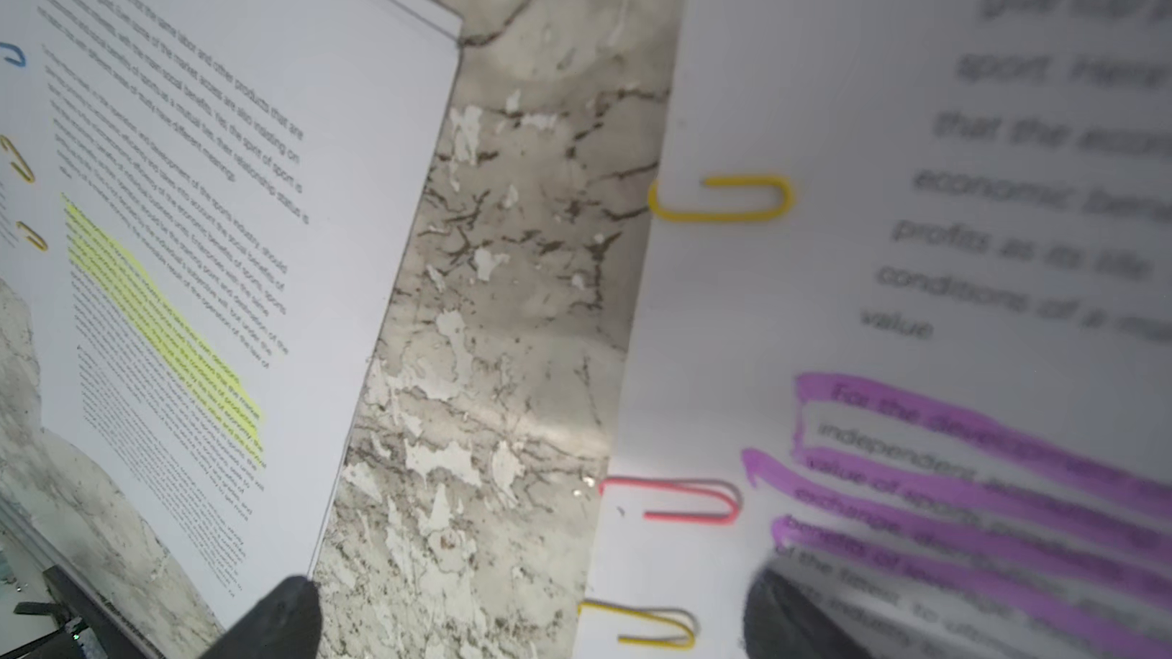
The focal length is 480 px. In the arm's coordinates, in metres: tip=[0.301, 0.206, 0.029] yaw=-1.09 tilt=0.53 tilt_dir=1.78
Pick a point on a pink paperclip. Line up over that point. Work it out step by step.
Pink paperclip: pixel (675, 498)
Spot straight below the gripper: (573, 527)
Offset right in the picture ≈ 0.023 m
Offset up in the picture ≈ 0.016 m
Picture right, in the arm's axes = (cos(yaw), sin(yaw)) = (cos(-1.09), sin(-1.09)) = (0.462, -0.887)
Picture up, in the arm's axes = (-sin(yaw), cos(yaw)) = (0.887, 0.462)
Move = offset right * picture right + offset up * picture up = 0.023 * (0.462, -0.887) + 0.016 * (0.887, 0.462) = (0.025, -0.013) m
Goal = tip + move = (0.301, 0.206) + (0.025, -0.013) = (0.326, 0.193) m
Distance to move = sqrt(0.025^2 + (-0.013)^2) = 0.028 m
Lined up before the move (within 0.02 m)? 0.028 >= 0.02, so no
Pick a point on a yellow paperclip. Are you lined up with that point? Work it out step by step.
Yellow paperclip: pixel (719, 198)
Spot straight below the gripper: (573, 527)
Offset right in the picture ≈ 0.025 m
Offset up in the picture ≈ 0.073 m
Picture right, in the arm's axes = (cos(yaw), sin(yaw)) = (cos(-1.09), sin(-1.09)) = (0.462, -0.887)
Picture up, in the arm's axes = (-sin(yaw), cos(yaw)) = (0.887, 0.462)
Move = offset right * picture right + offset up * picture up = 0.025 * (0.462, -0.887) + 0.073 * (0.887, 0.462) = (0.076, 0.012) m
Goal = tip + move = (0.301, 0.206) + (0.076, 0.012) = (0.377, 0.218) m
Distance to move = sqrt(0.076^2 + 0.012^2) = 0.077 m
Lined up (within 0.02 m)? 0.077 >= 0.02, so no
